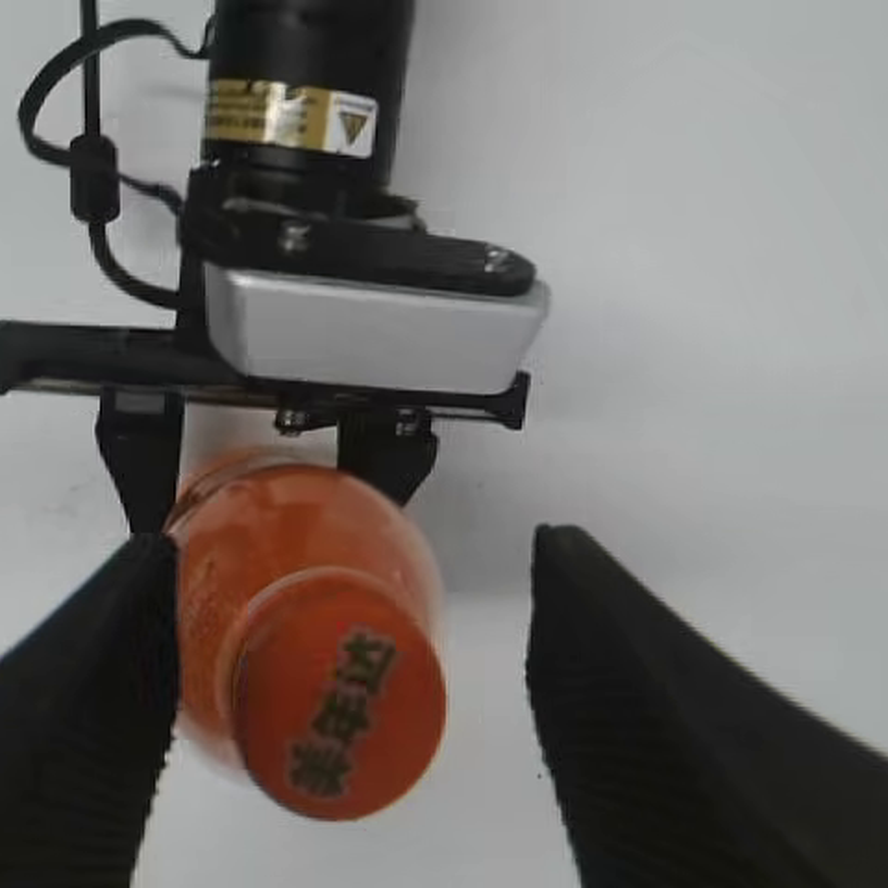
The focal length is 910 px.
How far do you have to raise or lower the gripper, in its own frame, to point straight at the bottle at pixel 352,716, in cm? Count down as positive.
3.5
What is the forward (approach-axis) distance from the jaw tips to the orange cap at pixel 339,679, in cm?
2.0
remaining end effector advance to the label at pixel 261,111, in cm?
20.6
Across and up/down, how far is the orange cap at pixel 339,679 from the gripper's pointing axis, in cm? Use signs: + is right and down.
(-0.3, 3.0)
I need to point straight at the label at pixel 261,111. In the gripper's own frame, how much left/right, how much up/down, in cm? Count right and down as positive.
(-2.8, -4.1)
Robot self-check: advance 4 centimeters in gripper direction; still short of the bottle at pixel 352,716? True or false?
False
